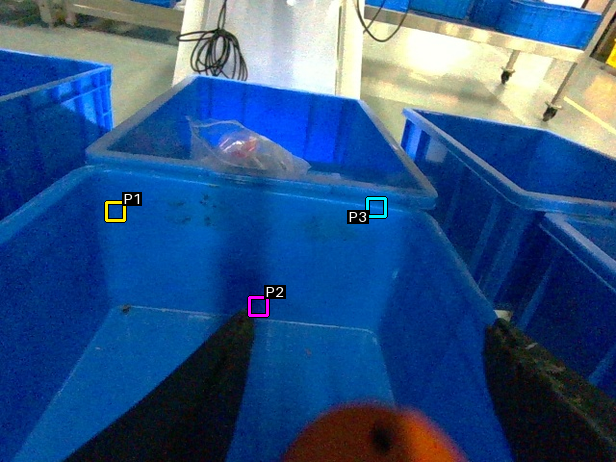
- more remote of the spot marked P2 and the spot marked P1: spot marked P2
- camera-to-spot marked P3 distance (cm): 37.0
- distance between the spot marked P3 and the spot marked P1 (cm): 24.5
